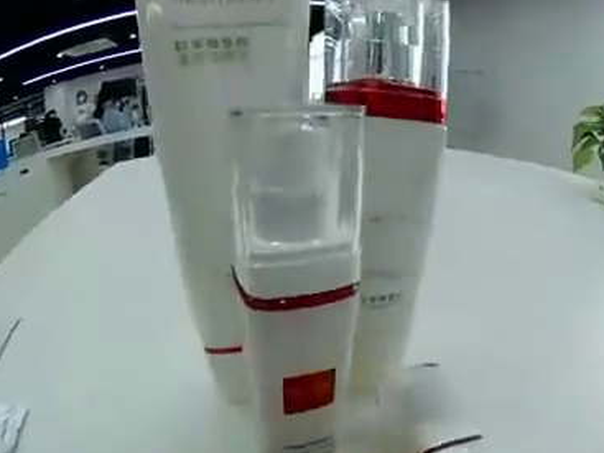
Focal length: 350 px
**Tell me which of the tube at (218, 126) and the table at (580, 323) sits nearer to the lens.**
The tube is closer to the camera.

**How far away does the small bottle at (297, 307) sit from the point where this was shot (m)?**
Approximately 0.074 meters.

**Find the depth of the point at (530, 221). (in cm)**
The point at (530, 221) sits about 42.1 centimeters away.

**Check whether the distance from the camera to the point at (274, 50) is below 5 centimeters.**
No.

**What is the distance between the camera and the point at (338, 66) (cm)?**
The camera is 10.8 centimeters from the point at (338, 66).

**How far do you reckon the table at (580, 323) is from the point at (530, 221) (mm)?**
About 264 millimeters apart.

